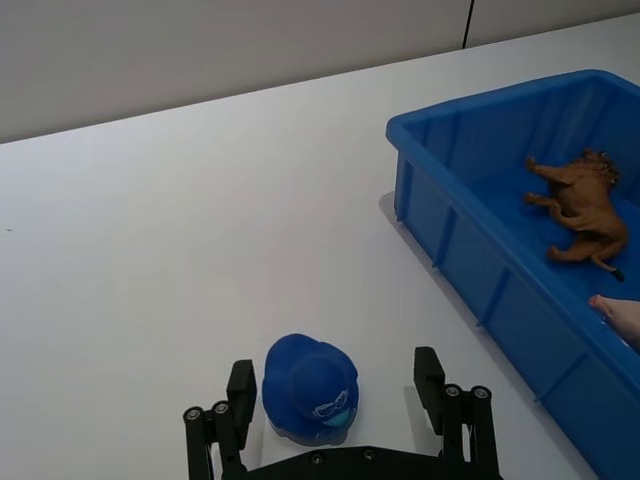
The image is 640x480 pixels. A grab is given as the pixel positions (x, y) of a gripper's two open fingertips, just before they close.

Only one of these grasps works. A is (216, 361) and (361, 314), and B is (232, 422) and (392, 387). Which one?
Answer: B

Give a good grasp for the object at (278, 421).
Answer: [[240, 398], [381, 379]]

